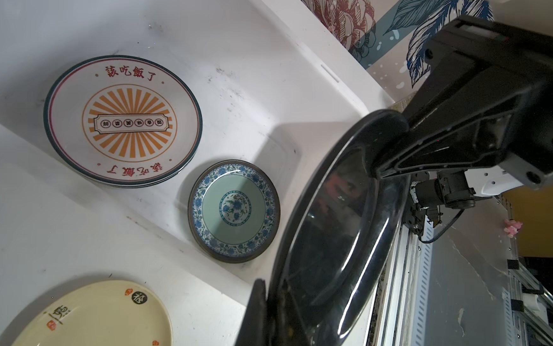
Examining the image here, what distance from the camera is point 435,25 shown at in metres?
0.56

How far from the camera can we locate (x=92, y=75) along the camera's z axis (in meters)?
0.28

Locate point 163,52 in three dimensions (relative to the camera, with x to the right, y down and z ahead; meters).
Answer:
(-0.197, -0.197, 0.362)

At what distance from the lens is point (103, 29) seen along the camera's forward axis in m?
0.29

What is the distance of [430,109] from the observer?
13.4cm

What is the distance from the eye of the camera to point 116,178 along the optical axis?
0.26 metres

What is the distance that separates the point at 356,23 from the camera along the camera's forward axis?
2.090 ft

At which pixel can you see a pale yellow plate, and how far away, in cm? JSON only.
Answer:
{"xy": [92, 323], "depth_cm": 24.4}

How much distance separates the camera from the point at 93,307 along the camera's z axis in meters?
0.25

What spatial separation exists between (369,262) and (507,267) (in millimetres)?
908

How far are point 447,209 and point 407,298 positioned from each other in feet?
1.03

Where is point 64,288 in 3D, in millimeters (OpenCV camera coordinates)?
(-243, 123, 242)

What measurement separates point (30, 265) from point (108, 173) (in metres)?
0.12

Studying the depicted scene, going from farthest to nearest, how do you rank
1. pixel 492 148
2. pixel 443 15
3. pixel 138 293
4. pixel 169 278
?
pixel 443 15
pixel 169 278
pixel 138 293
pixel 492 148

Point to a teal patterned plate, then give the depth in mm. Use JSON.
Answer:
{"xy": [233, 210], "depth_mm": 353}

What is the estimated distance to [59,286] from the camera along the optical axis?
0.24 meters

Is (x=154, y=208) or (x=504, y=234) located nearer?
(x=154, y=208)

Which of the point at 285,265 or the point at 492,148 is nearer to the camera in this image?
the point at 285,265
